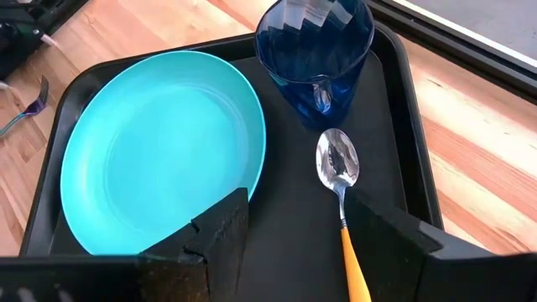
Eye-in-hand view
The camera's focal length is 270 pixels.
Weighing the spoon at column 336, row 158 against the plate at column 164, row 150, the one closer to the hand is the spoon.
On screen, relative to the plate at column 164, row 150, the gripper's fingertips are lower.
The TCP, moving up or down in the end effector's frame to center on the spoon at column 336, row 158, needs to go 50 millimetres down.
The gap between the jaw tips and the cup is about 180 millimetres.
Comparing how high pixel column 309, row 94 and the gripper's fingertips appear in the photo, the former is higher.
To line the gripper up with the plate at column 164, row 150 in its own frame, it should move 146 millimetres left and 63 millimetres down.
